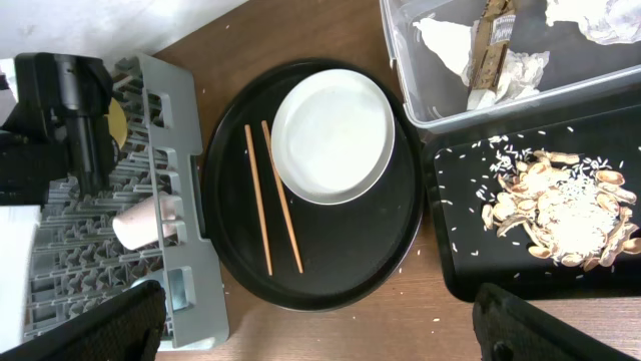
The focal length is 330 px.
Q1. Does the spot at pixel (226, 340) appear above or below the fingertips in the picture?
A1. Below.

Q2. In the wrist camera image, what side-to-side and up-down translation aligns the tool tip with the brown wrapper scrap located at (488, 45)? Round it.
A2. 18 centimetres right and 6 centimetres up.

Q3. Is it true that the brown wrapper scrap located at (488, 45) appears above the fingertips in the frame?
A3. Yes.

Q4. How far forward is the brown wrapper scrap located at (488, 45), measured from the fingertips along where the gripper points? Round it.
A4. Approximately 31 centimetres.

